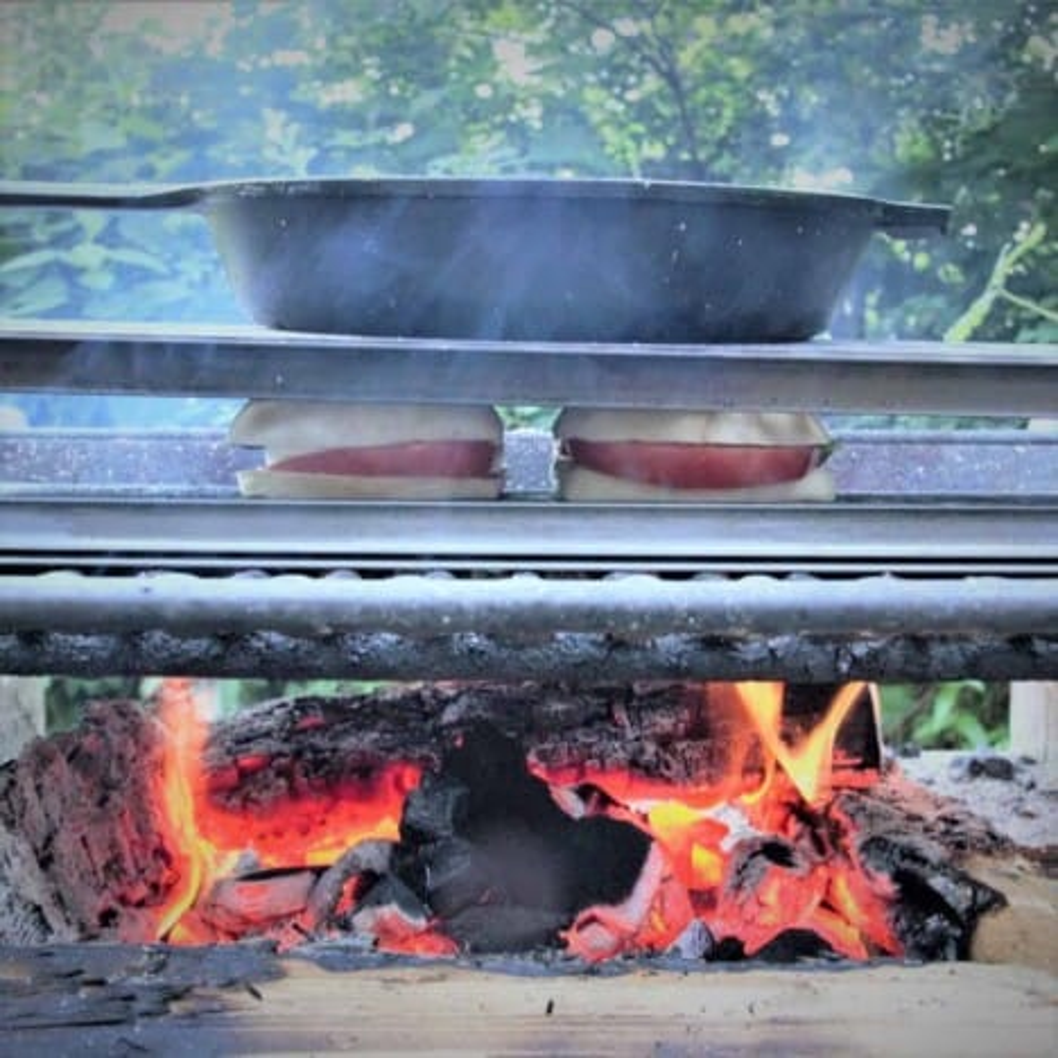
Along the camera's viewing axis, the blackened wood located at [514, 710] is 93.1 cm out.
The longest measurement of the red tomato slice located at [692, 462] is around 9.7 cm.
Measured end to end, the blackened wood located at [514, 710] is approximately 29.3 cm.
